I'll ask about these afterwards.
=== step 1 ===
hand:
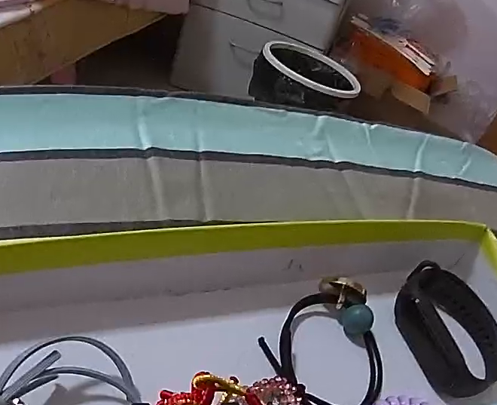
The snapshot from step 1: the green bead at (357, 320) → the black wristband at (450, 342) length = 0.043 m
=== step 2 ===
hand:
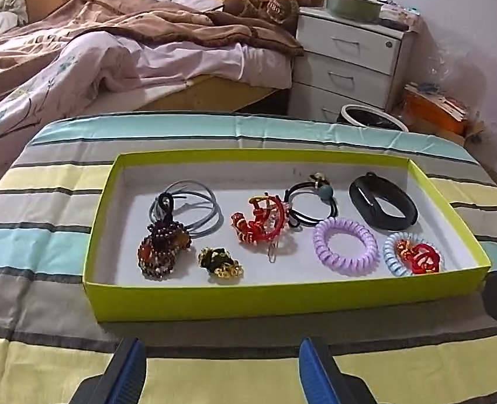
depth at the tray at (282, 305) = 0.203 m
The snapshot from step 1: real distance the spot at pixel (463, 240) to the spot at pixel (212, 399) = 0.170 m
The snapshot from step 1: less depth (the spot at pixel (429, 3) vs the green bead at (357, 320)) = the green bead at (357, 320)
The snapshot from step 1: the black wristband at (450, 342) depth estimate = 0.176 m
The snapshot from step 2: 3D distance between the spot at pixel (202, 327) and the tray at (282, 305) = 0.049 m
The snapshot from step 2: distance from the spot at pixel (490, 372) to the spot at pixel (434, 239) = 0.131 m
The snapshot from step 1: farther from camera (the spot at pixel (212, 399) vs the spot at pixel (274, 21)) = the spot at pixel (274, 21)
